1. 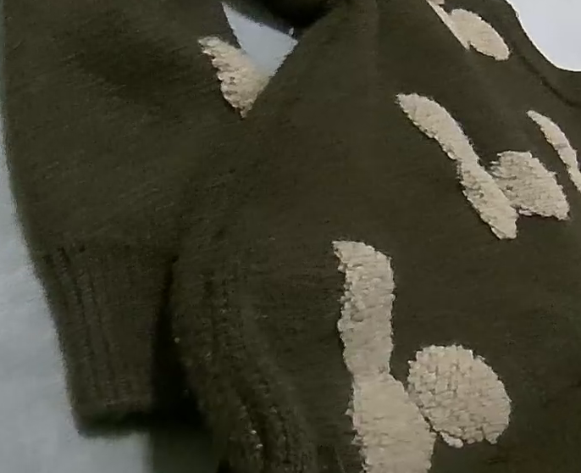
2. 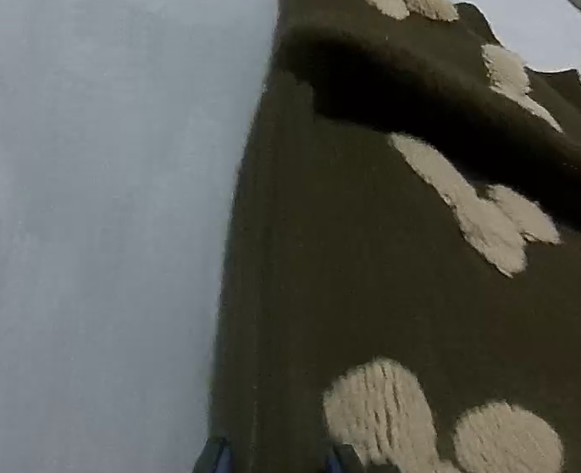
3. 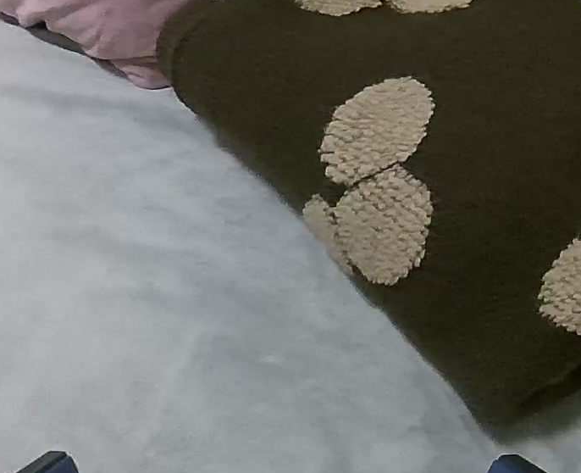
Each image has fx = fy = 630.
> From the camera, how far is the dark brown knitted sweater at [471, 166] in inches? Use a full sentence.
The dark brown knitted sweater at [471, 166] is at a depth of 7.6 in.
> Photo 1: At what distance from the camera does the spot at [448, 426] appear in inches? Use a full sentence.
The distance from the camera to the spot at [448, 426] comes out to 7.3 in.
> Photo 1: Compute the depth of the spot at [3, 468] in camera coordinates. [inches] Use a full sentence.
The spot at [3, 468] sits 5.0 in from the camera.
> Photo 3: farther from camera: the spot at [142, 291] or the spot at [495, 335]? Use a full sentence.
Measured from the camera, the farther of the spot at [142, 291] and the spot at [495, 335] is the spot at [142, 291].
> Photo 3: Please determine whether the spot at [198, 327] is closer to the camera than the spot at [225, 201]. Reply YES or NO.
YES
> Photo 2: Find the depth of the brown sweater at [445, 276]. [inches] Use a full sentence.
Measured from the camera, the brown sweater at [445, 276] is 9.0 in away.
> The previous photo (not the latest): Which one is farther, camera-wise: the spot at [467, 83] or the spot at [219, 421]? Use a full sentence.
Ranking the spot at [467, 83] and the spot at [219, 421] by depth, the farther comes out as the spot at [467, 83].
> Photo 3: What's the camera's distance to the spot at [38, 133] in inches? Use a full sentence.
Measured from the camera, the spot at [38, 133] is 13.9 in away.
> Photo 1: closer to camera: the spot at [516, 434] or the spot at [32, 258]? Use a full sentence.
Looking at the spot at [516, 434] and the spot at [32, 258], the camera sits closer to the spot at [32, 258].
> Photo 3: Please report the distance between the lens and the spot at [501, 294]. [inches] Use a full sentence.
The depth of the spot at [501, 294] is 6.9 in.
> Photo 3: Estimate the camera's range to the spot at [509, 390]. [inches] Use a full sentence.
The camera sees the spot at [509, 390] at a depth of 6.8 in.
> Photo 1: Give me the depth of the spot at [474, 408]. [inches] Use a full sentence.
The range from the camera to the spot at [474, 408] is 7.7 in.
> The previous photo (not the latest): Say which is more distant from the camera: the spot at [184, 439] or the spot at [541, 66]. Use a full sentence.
As for the spot at [184, 439] and the spot at [541, 66], the farther away is the spot at [541, 66].
